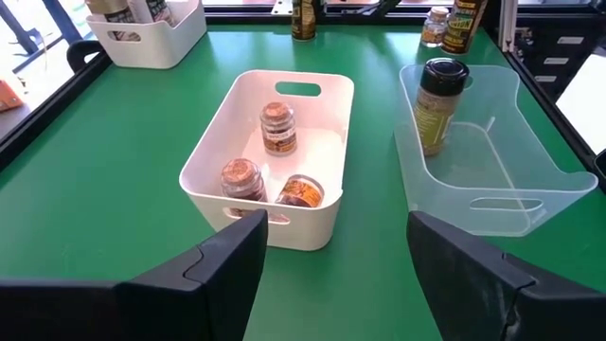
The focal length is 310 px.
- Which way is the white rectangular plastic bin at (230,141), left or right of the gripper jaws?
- Left, no doubt.
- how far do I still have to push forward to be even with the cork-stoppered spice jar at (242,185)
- I'd say 0.163 m.
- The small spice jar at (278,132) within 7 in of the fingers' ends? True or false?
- false
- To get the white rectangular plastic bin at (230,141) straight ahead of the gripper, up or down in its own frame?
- Go down.
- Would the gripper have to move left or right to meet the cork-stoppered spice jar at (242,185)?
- Pretty sure it's left.
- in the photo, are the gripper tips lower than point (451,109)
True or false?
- True.
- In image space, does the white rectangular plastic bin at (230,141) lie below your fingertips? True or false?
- False.
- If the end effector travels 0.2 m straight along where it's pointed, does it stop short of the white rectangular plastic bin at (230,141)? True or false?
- true
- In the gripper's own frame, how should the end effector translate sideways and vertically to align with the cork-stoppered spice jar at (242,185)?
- The gripper should go 0.068 m left and 0.050 m down.
